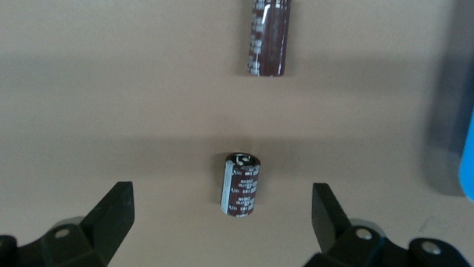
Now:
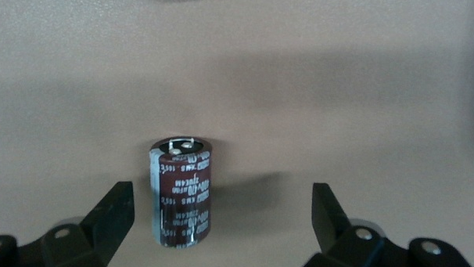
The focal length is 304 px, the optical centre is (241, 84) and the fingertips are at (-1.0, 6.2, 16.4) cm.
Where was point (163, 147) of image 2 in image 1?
[233, 159]
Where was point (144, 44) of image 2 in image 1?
[222, 96]
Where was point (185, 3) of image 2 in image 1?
[252, 77]
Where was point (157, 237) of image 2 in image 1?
[225, 209]
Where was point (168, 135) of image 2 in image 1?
[234, 150]
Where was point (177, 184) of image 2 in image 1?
[241, 182]
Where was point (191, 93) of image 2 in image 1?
[249, 128]
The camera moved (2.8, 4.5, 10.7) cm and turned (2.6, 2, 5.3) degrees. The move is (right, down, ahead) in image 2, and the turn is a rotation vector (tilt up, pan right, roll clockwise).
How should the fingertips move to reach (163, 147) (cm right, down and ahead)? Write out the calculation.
Match in image 1: (233, 159)
Lens distortion: small
Corrected for the turn = (233, 159) rotated by (-2.6, -2, -5.3) degrees = (230, 175)
Disparity in x = 230 - 163 = 67 px
Pixels from centre = 230 - 241 = -11 px
Depth = (focal length × move right - pixels from centre × move ahead) / disparity = (304 × 2.8 - (-11) × 10.7) / 67 = (851.2 - (-117.7)) / 67 = 968.9 / 67 = 14.5 cm
Right of the camera = (x - centre x) × depth / focal length = (163 - 241) × 14.5 / 304 = -3.7 cm
Down from the camera = (y - centre y) × depth / focal length = (147 - 84) × 14.5 / 304 = 3.0 cm
Offset = (right, down, depth) - fingertips = (-3.7, 3.0, 14.5) - (-1.0, 6.2, 16.4) = (-2.7, -3.2, -1.9) cm
Between the fingers? no
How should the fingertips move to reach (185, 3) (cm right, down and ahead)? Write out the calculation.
Match in image 1: (252, 77)
Lens distortion: small
Corrected for the turn = (252, 77) rotated by (-2.6, -2, -5.3) degrees = (241, 90)
Disparity in y = 90 - 3 = 87 px
Pixels from centre = 90 - 84 = 6 px
Depth = (focal length × move down - pixels from centre × move ahead) / disparity = (304 × 4.5 - 6 × 10.7) / 87 = (1368 - 64.2) / 87 = 1303.8 / 87 = 15.0 cm
Right of the camera = (x - centre x) × depth / focal length = (185 - 241) × 15.0 / 304 = -2.8 cm
Down from the camera = (y - centre y) × depth / focal length = (3 - 84) × 15.0 / 304 = -4.0 cm
Offset = (right, down, depth) - fingertips = (-2.8, -4.0, 15.0) - (-1.0, 6.2, 16.4) = (-1.8, -10.2, -1.4) cm
Between the fingers? no
